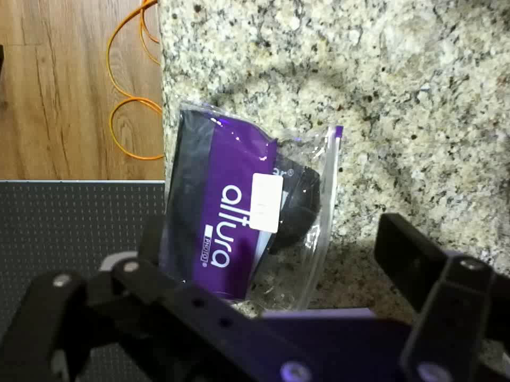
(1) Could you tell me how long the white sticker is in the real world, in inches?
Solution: That's around 2.0 inches.
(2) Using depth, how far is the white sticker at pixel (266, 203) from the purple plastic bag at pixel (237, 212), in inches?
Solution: About 1.1 inches apart.
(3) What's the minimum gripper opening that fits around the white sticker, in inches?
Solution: Approximately 1.0 inches.
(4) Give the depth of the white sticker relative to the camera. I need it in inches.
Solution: Roughly 13.4 inches.
